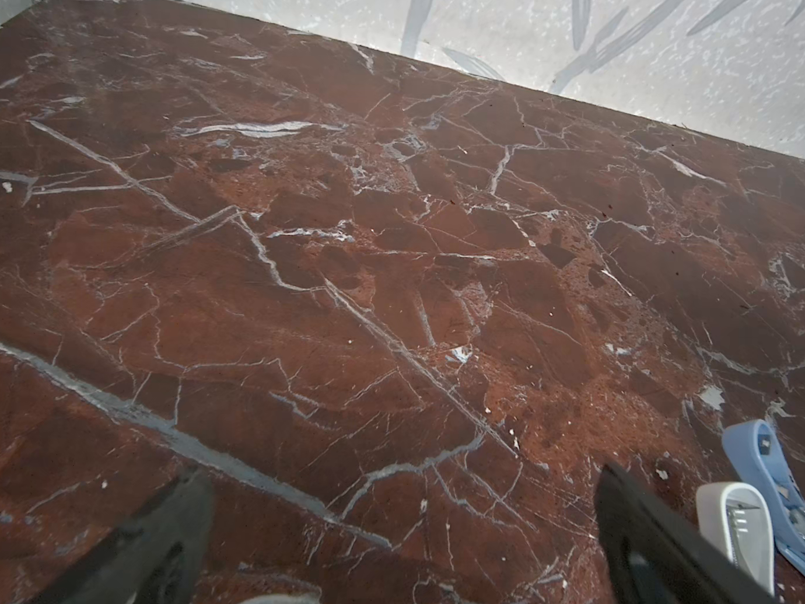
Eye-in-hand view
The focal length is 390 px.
Quick one: lateral offset from the jaws to the blue stapler at (758,456)?
Options: left: 17.3 cm | right: 17.3 cm
right: 17.3 cm
How far should the end effector advance along its axis to be level with the blue stapler at (758,456)?
Options: 6.6 cm | 11.8 cm | 2.1 cm | 3.7 cm
6.6 cm
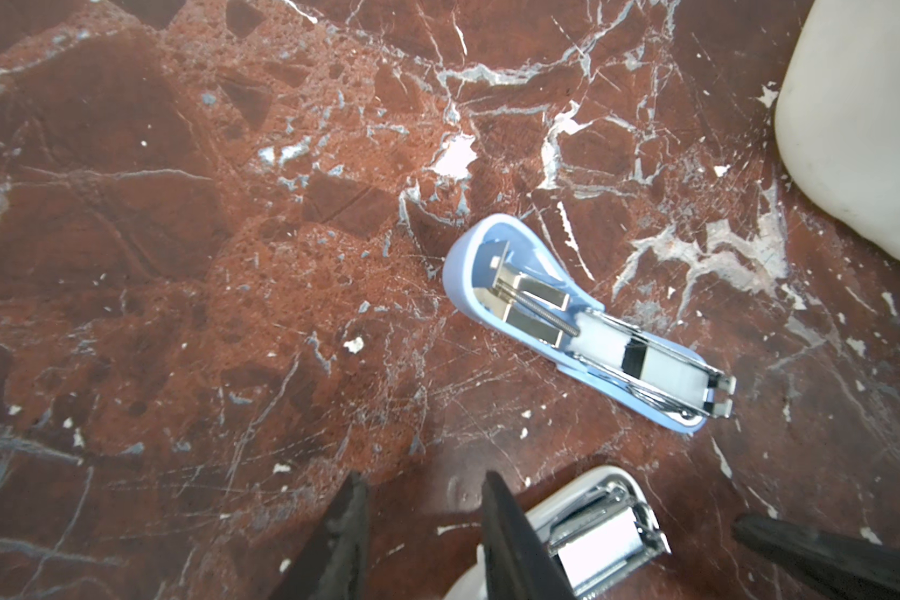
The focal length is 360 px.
Quick one: lateral offset from the jaws to the white stapler at (597,529)?
Options: right: 5.6 cm | left: 5.6 cm
right: 5.6 cm
How far should the end effector advance along its axis to be level with the white stapler at (597,529)?
0.9 cm
